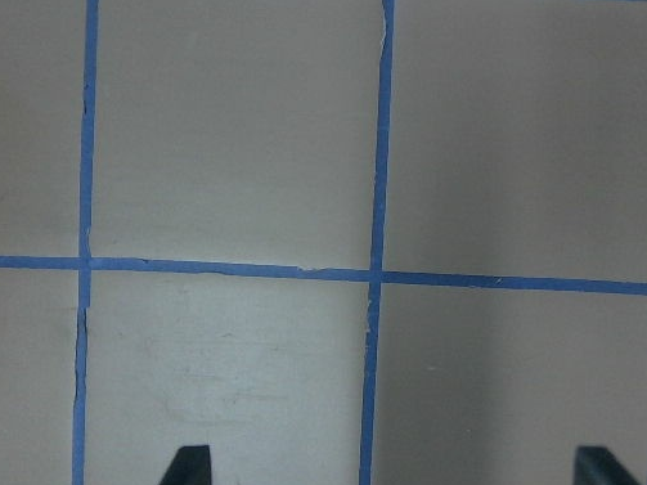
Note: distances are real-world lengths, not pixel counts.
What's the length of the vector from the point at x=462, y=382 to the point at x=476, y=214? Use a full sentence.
The point at x=462, y=382 and the point at x=476, y=214 are 14.0 cm apart.
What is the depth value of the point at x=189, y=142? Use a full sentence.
In this image, the depth of the point at x=189, y=142 is roughly 49.2 cm.
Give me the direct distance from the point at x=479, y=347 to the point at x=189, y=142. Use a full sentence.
The direct distance between the point at x=479, y=347 and the point at x=189, y=142 works out to 29.2 cm.
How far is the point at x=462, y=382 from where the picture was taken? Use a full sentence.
The camera is separated from the point at x=462, y=382 by 49.0 cm.
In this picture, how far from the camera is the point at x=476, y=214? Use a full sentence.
The picture puts the point at x=476, y=214 at a depth of 48.5 cm.
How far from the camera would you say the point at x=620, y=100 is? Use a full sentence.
From the viewpoint of this photo, the point at x=620, y=100 is 47.7 cm away.
